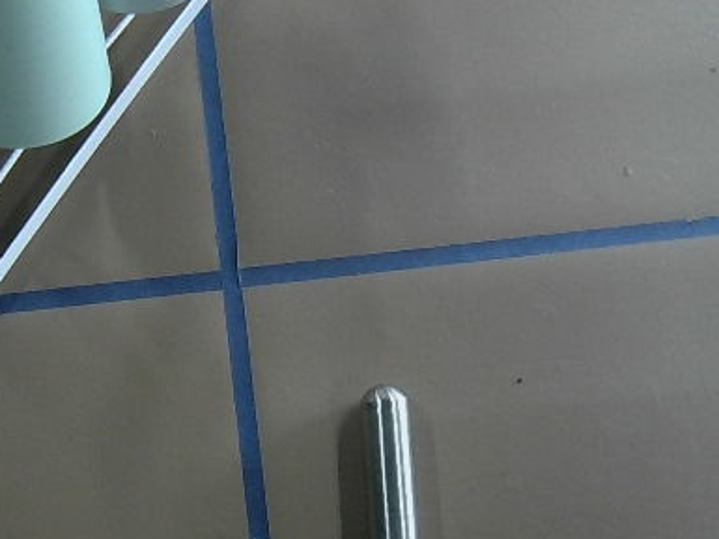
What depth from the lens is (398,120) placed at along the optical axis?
450mm

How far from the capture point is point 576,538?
16.57 inches

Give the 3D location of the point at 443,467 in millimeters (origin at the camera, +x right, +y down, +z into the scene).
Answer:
(41, 97, 421)

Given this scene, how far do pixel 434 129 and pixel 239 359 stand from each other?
0.152m

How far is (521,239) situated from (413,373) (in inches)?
3.44

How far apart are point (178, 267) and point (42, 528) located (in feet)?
0.467

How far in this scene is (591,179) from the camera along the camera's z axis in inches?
17.87

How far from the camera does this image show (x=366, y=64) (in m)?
0.454

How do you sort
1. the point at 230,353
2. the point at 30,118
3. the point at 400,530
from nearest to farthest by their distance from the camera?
1. the point at 30,118
2. the point at 400,530
3. the point at 230,353

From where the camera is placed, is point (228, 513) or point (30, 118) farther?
point (228, 513)

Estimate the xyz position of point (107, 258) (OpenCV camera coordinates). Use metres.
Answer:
(-0.125, -0.006, 0.424)

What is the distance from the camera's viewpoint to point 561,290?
44.2 cm

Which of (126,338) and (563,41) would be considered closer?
(126,338)

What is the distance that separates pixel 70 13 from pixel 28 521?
0.235 metres

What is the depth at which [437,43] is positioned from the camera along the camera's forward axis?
0.459 m

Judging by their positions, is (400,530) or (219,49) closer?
(400,530)

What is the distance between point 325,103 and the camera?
17.66 inches

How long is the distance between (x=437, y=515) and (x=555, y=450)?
0.066m

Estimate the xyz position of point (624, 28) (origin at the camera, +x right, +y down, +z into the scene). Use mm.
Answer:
(136, -123, 470)

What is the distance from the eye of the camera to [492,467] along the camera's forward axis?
0.423 m

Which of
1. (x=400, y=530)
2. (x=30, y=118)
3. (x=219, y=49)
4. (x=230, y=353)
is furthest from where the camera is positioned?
(x=219, y=49)

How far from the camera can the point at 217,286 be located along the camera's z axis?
0.427 m

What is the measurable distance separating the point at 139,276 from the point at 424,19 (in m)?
0.196
